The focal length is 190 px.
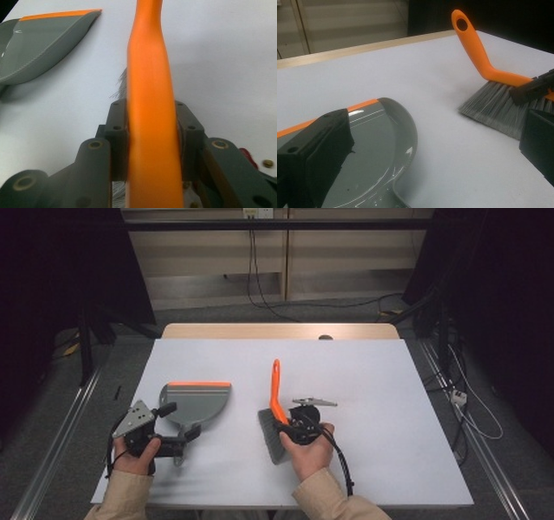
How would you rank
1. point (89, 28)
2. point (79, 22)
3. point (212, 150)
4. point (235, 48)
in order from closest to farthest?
1. point (212, 150)
2. point (235, 48)
3. point (79, 22)
4. point (89, 28)

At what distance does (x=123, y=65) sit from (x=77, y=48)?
0.079 metres

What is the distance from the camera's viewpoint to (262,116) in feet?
0.401

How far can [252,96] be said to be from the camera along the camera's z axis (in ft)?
0.427

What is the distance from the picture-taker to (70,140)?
16.7 cm

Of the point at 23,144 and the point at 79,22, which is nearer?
the point at 23,144

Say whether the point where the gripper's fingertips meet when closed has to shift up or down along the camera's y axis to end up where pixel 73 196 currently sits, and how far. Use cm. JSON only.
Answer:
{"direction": "down", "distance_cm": 1.7}

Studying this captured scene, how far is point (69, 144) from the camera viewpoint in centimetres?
16.5

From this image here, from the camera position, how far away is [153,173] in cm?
7.3

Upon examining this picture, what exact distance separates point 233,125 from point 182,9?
5.21 inches

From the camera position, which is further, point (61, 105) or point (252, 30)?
point (61, 105)

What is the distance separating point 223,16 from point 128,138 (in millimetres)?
152

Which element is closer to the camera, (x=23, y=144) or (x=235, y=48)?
(x=235, y=48)

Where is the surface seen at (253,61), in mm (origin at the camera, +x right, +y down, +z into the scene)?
(84, -32, 142)

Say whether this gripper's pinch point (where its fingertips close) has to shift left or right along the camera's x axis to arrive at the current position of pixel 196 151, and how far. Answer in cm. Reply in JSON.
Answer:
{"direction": "right", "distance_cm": 2.0}

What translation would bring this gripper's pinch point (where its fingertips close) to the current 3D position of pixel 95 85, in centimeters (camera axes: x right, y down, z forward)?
(-4.7, -2.5, 7.5)

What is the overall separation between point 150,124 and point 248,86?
9.1 cm

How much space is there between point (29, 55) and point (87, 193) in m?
0.269

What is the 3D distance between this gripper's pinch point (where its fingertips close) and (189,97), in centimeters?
4.9

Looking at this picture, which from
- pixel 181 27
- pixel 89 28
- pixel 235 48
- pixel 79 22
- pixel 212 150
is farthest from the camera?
pixel 89 28

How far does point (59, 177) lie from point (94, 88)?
0.427 feet

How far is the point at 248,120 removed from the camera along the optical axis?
0.124 m

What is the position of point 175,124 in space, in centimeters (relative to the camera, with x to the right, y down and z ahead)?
(1.6, 0.9, 8.5)

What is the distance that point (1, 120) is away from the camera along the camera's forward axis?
0.216m

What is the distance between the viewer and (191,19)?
18.3 cm

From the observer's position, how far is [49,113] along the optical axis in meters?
0.193

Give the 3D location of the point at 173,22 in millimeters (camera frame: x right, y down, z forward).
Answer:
(35, -82, 190)
